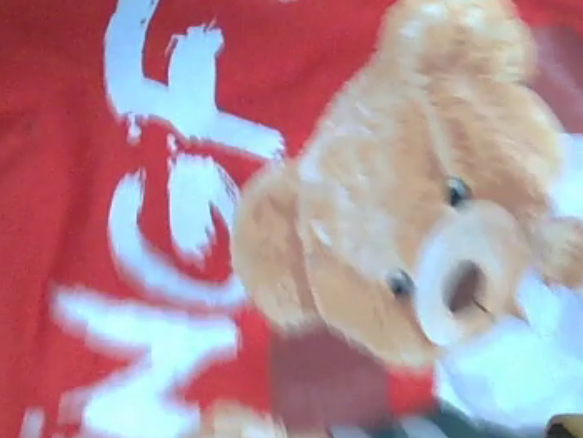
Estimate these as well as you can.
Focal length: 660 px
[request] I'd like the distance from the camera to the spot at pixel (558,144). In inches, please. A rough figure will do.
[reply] about 10 inches
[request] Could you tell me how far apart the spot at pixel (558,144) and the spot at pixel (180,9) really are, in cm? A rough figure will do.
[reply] about 15 centimeters
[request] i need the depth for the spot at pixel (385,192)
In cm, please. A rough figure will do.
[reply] about 22 centimeters
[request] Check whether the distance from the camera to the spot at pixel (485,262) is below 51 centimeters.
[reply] yes
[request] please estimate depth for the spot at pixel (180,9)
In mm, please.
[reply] about 191 millimeters
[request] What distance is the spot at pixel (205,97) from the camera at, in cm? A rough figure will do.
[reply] about 19 centimeters
